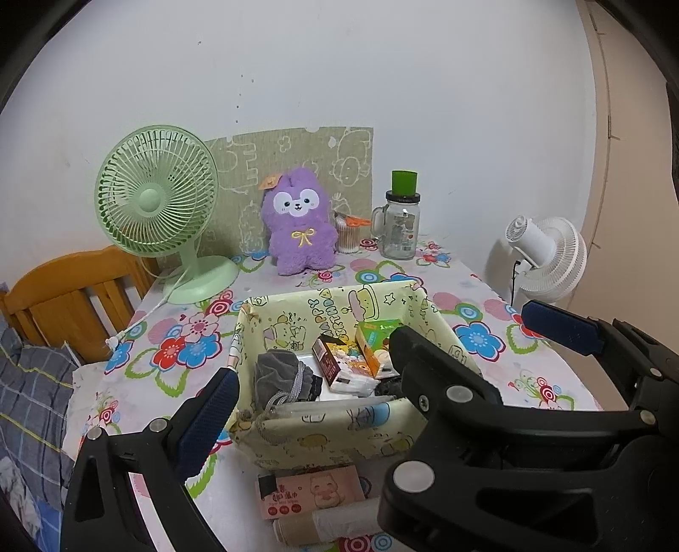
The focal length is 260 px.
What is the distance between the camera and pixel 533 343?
325 millimetres

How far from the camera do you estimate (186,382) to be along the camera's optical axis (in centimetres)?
28.4

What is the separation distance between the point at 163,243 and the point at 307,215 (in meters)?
0.268

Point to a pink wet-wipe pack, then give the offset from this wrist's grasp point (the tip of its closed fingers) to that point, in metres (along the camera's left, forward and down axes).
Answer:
[312,494], offset (0.026, 0.046, 0.135)

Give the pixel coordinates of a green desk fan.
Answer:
(158, 204)

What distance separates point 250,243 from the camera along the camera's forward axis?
0.589m

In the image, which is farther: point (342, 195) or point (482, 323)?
point (342, 195)

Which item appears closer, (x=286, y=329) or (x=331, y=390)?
(x=331, y=390)

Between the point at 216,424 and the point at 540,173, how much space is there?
1069 millimetres

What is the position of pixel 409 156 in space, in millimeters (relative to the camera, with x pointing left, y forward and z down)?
(-164, 560, -345)

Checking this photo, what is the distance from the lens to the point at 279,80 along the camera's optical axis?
15.63 inches

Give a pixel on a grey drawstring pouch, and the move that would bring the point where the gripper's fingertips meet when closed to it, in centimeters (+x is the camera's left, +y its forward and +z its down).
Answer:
(279, 377), offset (5.4, 8.4, 3.5)

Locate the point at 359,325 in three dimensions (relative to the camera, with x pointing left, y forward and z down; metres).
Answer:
(-0.019, 0.291, 0.031)

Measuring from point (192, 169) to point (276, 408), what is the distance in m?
0.339

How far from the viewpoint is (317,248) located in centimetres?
49.1

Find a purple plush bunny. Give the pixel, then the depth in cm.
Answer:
(299, 224), 47.5 cm

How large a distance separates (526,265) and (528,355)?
1.537 ft

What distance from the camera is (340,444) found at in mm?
171

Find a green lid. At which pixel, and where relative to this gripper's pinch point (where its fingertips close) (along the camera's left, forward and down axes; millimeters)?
[405, 183], offset (-123, 338, -257)

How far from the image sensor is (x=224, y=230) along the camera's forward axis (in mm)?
556

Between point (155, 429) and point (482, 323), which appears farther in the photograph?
point (482, 323)

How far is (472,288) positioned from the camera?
45.5 cm

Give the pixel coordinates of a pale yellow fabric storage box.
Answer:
(339,442)
